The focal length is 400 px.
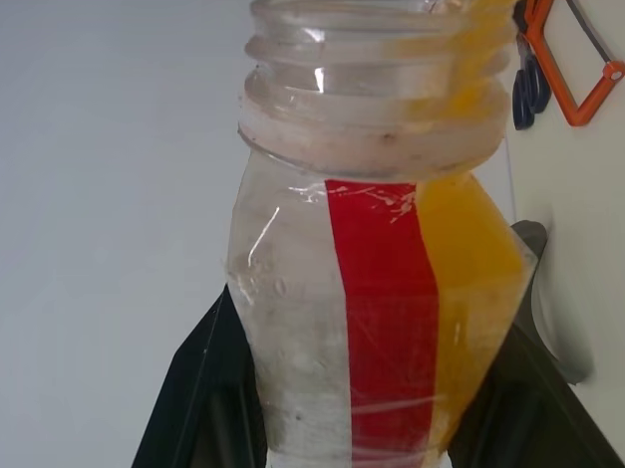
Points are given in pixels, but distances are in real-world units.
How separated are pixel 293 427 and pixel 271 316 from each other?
2.1 centimetres

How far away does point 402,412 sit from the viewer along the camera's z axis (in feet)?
0.206

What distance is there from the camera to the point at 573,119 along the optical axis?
1.211 feet

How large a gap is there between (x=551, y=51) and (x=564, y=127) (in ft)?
0.306

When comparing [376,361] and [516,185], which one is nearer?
[376,361]

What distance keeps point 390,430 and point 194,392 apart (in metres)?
0.032

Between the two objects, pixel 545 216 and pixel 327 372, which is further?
pixel 545 216

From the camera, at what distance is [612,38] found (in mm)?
325

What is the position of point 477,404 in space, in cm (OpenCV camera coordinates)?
(2.7, 2.8, 6.3)

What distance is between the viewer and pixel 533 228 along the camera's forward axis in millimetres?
421

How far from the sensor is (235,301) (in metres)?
0.065

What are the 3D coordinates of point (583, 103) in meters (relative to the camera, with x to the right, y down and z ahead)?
(0.246, -0.119, 0.353)

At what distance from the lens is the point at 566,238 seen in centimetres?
39.6

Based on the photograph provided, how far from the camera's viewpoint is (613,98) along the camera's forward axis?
32.2cm

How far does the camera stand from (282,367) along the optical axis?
63mm

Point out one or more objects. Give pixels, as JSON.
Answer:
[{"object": "bottle", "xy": [382, 314]}]

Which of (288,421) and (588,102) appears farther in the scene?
(588,102)
